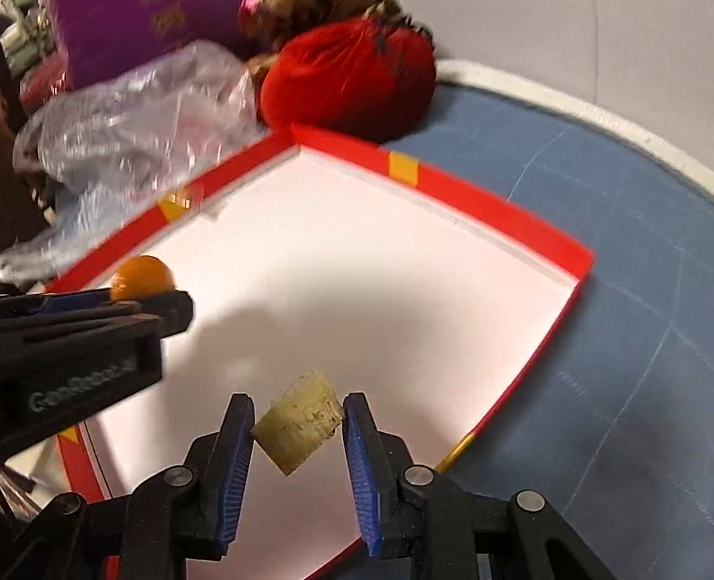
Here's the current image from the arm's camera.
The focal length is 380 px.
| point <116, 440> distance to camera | 17cm |
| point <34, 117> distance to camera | 30cm |
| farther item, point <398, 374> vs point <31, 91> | Point <31, 91> |
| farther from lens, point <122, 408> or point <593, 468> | Point <122, 408> |
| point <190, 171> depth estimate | 29cm |
